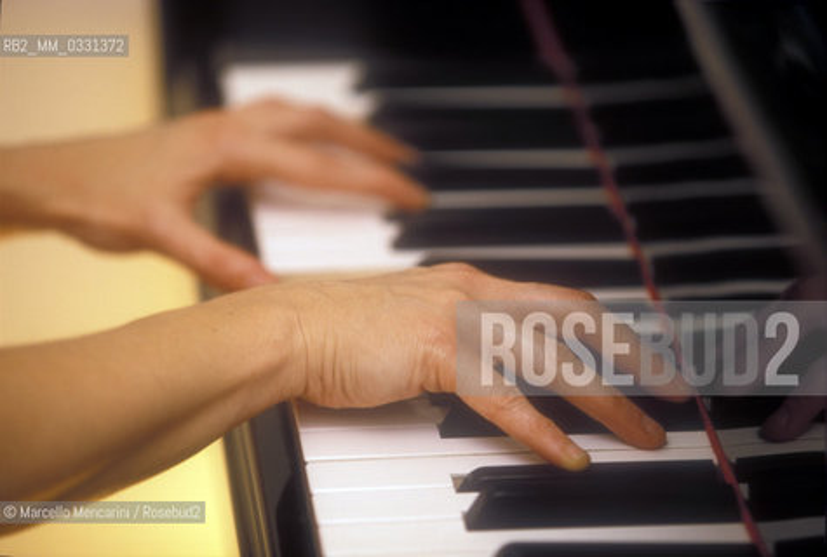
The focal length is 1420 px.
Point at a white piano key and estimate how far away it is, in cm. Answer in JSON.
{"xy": [448, 446], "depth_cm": 50.4}
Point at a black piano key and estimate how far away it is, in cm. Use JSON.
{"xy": [608, 496], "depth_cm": 48.2}
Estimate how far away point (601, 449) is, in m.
0.50
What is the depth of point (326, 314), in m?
0.50
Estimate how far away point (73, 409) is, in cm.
45.2
